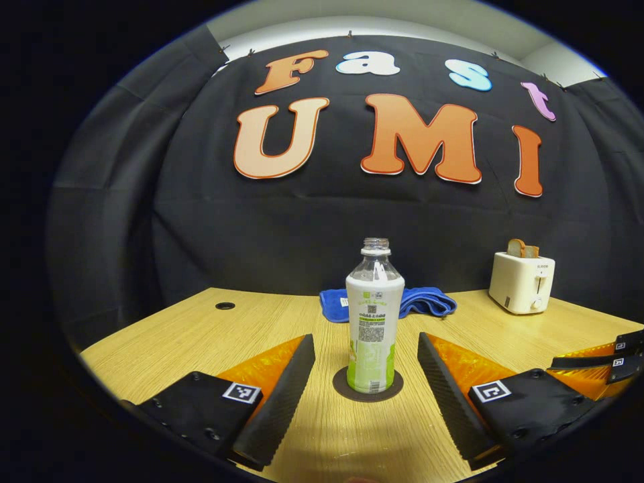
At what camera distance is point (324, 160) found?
0.523 m

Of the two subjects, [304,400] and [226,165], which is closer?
[304,400]

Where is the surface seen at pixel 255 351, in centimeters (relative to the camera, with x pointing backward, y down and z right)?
(-30.2, 20.2, -12.0)

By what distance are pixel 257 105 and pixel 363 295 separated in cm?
74.6

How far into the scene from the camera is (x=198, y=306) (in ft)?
1.526

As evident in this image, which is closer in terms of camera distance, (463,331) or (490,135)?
(463,331)

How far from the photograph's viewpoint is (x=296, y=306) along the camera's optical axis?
0.519 meters

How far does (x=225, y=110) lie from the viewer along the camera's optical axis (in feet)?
1.940

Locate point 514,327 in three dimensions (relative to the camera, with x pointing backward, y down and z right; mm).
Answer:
(-282, 214, 396)

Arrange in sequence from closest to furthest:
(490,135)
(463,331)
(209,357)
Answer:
1. (209,357)
2. (463,331)
3. (490,135)

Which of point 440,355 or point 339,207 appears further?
point 339,207

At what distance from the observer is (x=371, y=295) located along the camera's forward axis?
0.175 metres

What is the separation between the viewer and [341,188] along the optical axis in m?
0.530

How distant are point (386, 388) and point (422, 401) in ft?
0.160

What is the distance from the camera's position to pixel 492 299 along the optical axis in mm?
459

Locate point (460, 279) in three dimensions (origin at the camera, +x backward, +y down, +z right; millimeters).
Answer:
(-549, 134, 419)

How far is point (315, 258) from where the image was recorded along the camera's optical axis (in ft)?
1.911

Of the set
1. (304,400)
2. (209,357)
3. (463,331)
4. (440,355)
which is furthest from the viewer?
(463,331)

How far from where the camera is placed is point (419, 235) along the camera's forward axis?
0.534 meters

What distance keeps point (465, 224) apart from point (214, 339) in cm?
68.8

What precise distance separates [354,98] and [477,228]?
0.580 metres

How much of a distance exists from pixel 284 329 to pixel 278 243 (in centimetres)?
27.2

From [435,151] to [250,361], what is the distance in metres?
0.618
